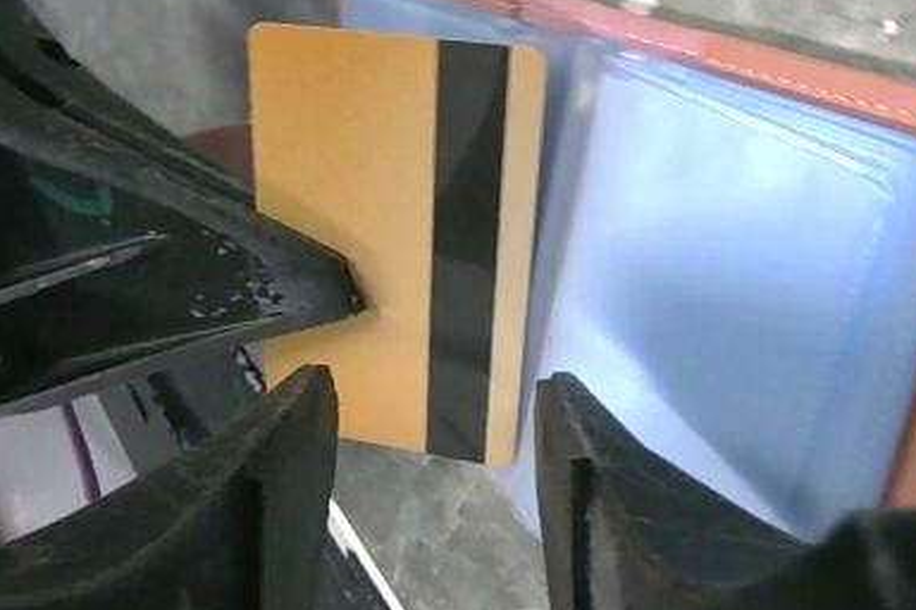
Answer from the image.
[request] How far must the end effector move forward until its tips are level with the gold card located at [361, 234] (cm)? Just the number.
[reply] 3.6
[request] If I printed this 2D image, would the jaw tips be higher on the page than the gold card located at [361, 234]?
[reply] no
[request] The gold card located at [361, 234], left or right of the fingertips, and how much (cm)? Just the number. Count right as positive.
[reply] -1.8
